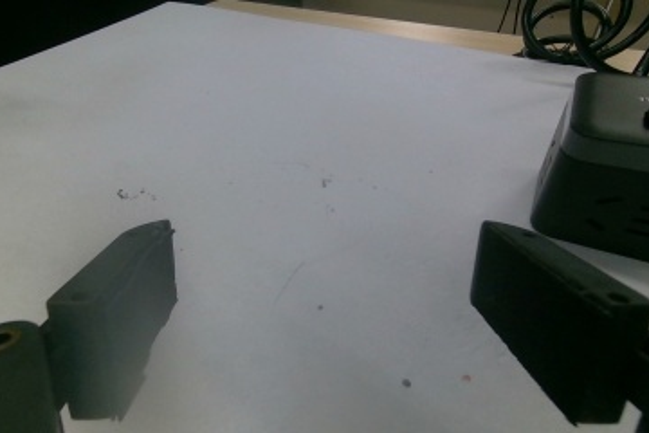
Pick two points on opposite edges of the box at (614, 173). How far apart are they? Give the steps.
Real size: about 7.8 cm
Opposite edges: (596, 248), (639, 77)
Apparent size = sqrt((639 - 596)^2 + (248 - 77)^2) = 176 px
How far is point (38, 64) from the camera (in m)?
0.455
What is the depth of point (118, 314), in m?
0.070
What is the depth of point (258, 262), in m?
0.196
